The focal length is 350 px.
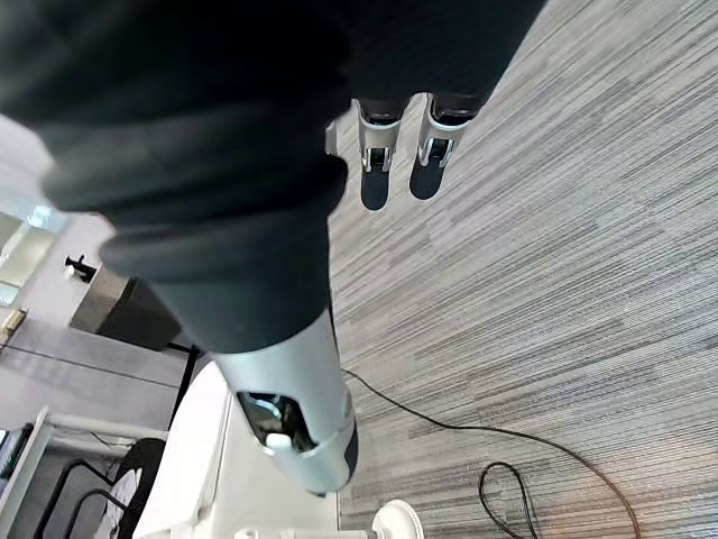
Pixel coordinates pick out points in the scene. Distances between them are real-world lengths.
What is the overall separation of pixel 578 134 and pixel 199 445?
3.661 feet

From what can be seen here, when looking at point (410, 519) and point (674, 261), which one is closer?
point (674, 261)

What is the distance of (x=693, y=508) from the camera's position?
1.568 feet

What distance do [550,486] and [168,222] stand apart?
0.776m

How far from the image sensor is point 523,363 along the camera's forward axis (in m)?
0.731

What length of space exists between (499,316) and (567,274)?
0.157 meters

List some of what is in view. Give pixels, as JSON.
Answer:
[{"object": "floor", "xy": [561, 282]}]

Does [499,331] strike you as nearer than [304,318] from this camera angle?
No

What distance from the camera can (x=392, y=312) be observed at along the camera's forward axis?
3.509 feet

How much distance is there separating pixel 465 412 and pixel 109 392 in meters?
1.896

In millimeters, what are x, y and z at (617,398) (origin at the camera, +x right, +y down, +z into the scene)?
(463, 189, 596)

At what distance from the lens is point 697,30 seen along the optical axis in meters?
0.695

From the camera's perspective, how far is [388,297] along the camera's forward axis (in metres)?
1.107

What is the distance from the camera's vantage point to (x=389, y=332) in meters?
1.047

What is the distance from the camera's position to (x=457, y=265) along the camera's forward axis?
94.8cm

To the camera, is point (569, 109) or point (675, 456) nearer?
point (675, 456)

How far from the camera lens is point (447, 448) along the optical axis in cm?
78.5

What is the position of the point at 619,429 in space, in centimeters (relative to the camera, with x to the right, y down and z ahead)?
(45.3, 23.5, 57.8)
